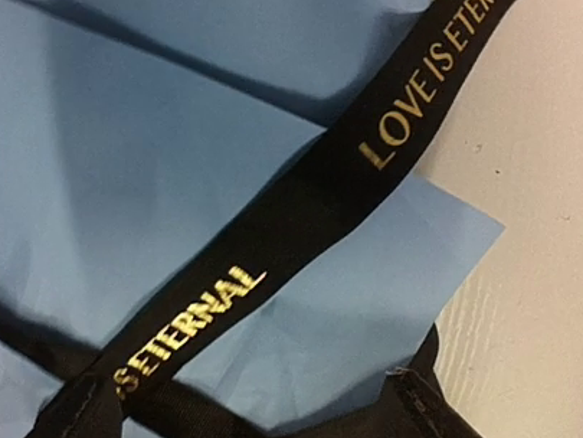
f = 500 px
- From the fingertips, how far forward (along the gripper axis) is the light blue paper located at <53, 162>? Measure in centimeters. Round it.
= 6
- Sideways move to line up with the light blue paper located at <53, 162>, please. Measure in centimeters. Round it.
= left by 6
